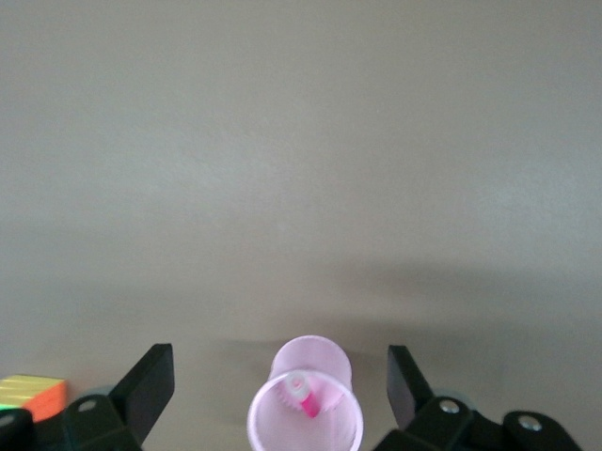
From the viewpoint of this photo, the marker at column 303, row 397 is 14.2 in away.
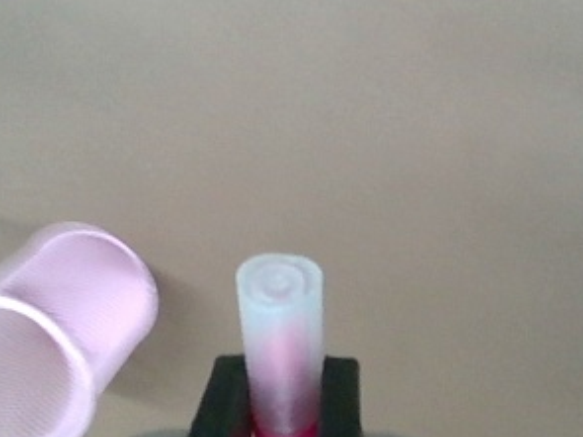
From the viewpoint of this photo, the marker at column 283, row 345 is 5.6 in away.
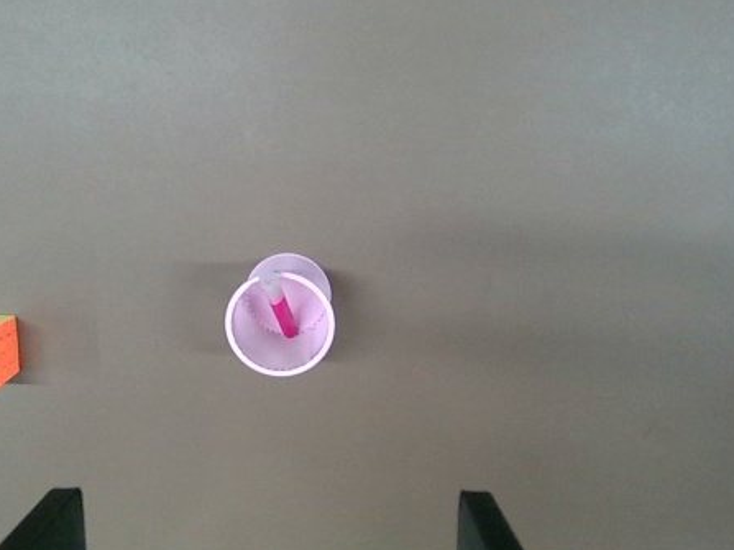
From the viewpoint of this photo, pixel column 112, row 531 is 26.2 in away.
